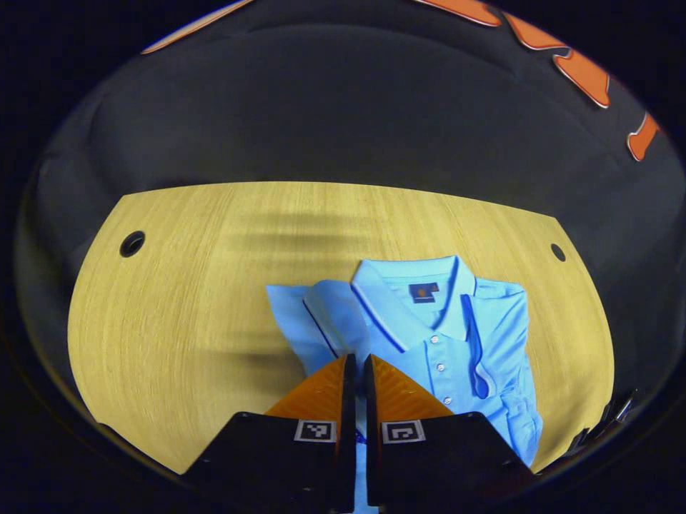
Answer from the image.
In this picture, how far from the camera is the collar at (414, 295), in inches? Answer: 10.6 inches
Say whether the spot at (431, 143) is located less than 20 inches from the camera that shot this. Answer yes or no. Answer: yes
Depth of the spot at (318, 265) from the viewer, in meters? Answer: 0.289 meters
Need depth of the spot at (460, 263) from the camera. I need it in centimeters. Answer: 29.3 centimeters
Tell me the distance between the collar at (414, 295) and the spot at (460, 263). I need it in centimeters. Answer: 9.4 centimeters
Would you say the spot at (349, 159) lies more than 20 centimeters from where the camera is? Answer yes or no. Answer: yes
